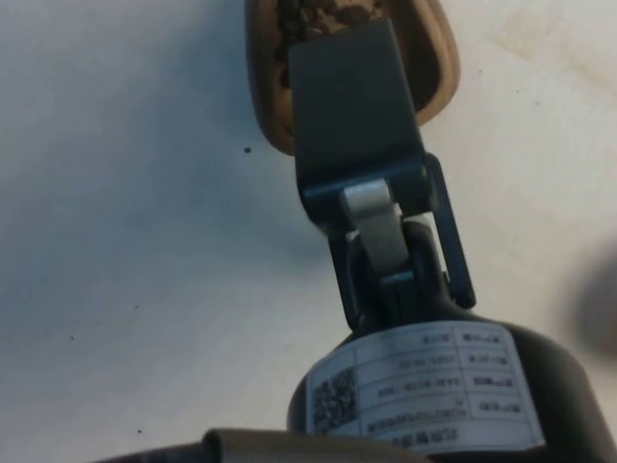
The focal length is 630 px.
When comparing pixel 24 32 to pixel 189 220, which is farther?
pixel 189 220

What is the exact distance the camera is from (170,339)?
328mm

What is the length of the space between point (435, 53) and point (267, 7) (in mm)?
61

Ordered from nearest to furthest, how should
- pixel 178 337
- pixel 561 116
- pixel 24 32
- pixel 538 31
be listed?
pixel 24 32 < pixel 538 31 < pixel 561 116 < pixel 178 337

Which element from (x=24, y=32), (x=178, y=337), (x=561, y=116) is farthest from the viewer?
(x=178, y=337)

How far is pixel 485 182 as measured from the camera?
0.30 metres

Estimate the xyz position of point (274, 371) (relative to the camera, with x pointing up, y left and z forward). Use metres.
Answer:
(-0.078, 0.019, 0.351)

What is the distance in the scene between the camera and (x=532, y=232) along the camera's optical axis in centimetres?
31.9

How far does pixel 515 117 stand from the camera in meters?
0.28

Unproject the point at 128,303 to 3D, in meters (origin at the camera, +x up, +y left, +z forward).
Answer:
(-0.035, 0.088, 0.311)

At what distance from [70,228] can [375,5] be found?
0.16 meters

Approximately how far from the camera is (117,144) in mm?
265

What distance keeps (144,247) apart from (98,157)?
4.9 centimetres

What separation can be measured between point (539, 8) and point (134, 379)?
264 mm

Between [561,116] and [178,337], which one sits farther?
[178,337]

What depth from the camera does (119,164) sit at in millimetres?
270

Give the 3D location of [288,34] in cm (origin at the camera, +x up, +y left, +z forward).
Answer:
(6.7, 0.7, 21.7)

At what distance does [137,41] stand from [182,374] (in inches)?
7.09

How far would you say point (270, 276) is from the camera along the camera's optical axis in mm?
313

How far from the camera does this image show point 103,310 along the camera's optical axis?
1.023 ft

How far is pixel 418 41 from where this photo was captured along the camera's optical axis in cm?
22.5

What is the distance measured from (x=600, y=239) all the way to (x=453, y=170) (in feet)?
0.31

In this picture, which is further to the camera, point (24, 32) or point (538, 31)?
point (538, 31)
